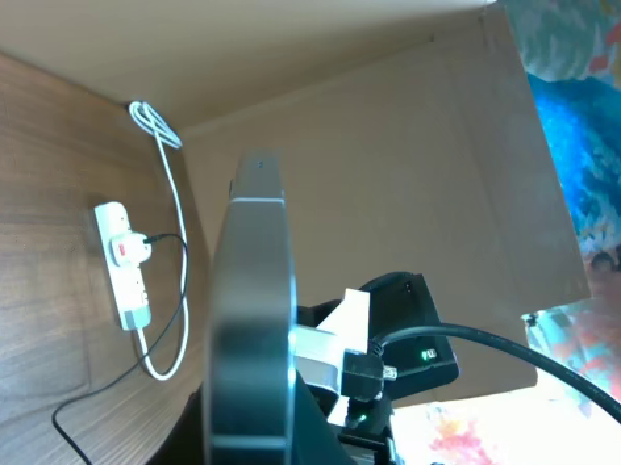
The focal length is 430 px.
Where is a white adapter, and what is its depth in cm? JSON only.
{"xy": [126, 247], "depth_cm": 64.1}
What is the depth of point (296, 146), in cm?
100.0
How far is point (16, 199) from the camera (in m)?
0.52
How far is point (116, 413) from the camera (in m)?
0.59
